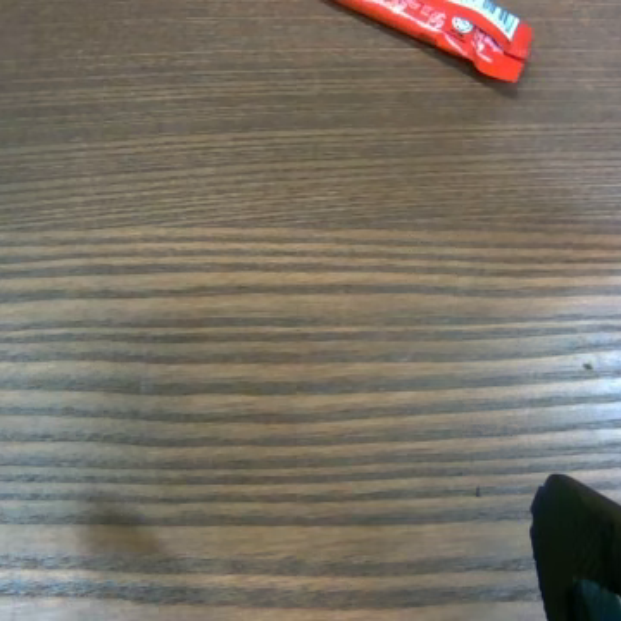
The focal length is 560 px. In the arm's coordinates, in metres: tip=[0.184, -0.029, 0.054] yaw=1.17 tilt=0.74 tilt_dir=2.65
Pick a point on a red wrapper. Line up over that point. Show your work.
Red wrapper: pixel (470, 26)
Going straight down, the gripper lands at: (218, 494)
Gap right in the picture ≈ 0.089 m
Gap up in the picture ≈ 0.165 m
Picture right, in the arm's axes = (cos(yaw), sin(yaw)) = (cos(1.17), sin(1.17)) = (0.390, 0.921)
Picture up, in the arm's axes = (-sin(yaw), cos(yaw)) = (-0.921, 0.390)
Move = gap right × picture right + gap up × picture up = 0.089 × (0.390, 0.921) + 0.165 × (-0.921, 0.390) = (-0.117, 0.146) m
Target = tip + move = (0.184, -0.029) + (-0.117, 0.146) = (0.067, 0.117) m
Distance to move = √((-0.117)² + 0.146²) = 0.187 m
Lined up to begin with (within 0.02 m)? 0.187 ≥ 0.02, so no
